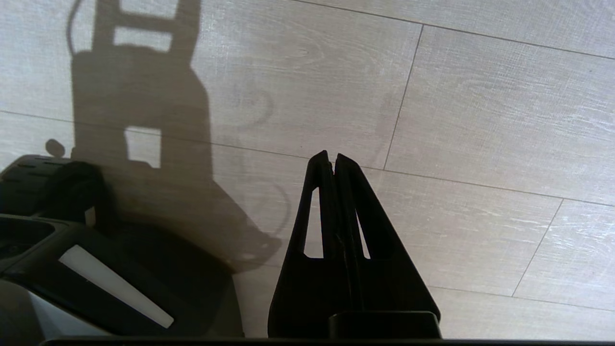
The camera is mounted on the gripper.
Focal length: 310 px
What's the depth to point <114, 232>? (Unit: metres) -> 0.468
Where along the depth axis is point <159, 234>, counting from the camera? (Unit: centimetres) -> 49.0
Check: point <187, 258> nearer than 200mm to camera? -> Nope.
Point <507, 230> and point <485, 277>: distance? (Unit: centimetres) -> 9.3
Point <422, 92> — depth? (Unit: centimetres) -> 41.2
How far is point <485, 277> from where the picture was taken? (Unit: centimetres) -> 52.2
